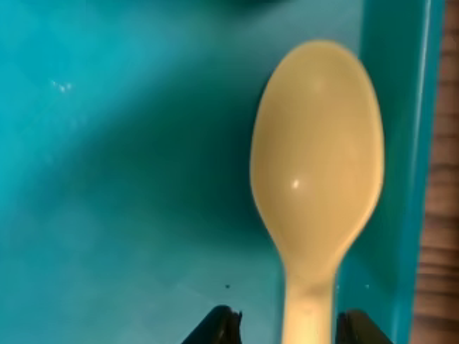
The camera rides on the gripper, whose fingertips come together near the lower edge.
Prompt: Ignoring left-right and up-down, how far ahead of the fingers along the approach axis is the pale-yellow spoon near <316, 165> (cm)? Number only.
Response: 2.6

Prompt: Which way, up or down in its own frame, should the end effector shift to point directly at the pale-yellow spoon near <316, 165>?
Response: up

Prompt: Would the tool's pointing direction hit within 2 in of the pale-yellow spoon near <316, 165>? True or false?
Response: true

